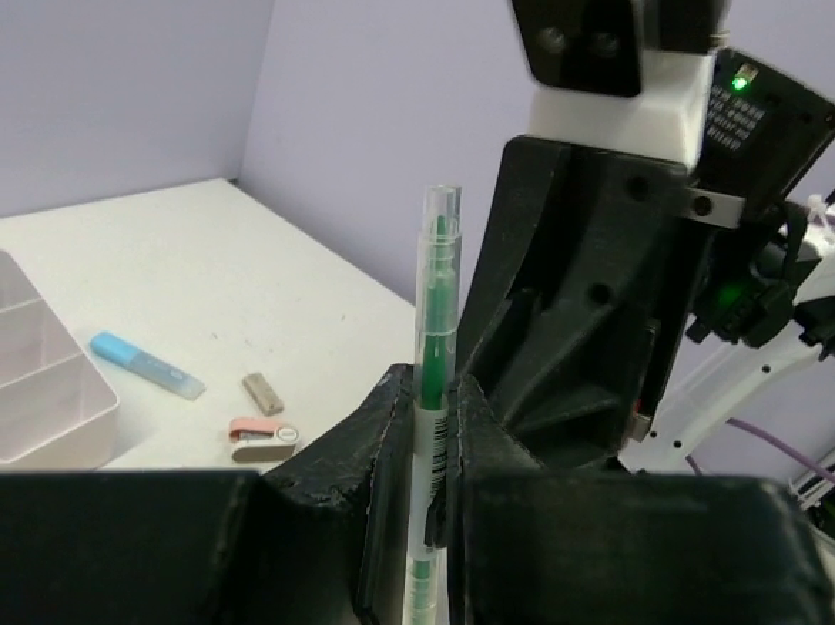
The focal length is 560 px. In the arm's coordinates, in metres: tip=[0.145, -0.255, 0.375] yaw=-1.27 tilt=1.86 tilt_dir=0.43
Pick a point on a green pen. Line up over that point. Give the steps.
Green pen: at (432, 333)
Where the gripper would land: below the image
Error right in the image: about -0.009 m
Error up in the image: about -0.011 m, after correcting for the viewing angle (in raw pixels, the point is above the landing spot)
Image right, in the arm's axes = (cos(yaw), sin(yaw)) = (cos(-1.27), sin(-1.27)) = (0.296, -0.955)
Image up, in the arm's axes = (-sin(yaw), cos(yaw)) = (0.955, 0.296)
Move = error right * image right + error up * image up = -0.009 * (0.296, -0.955) + (-0.011) * (0.955, 0.296) = (-0.013, 0.005) m
Goal = tip + move = (0.145, -0.255) + (-0.013, 0.005) = (0.132, -0.250) m
Distance to move = sqrt((-0.013)^2 + 0.005^2) = 0.014 m
Lined up to begin with (within 0.02 m)? 0.014 < 0.02, so yes
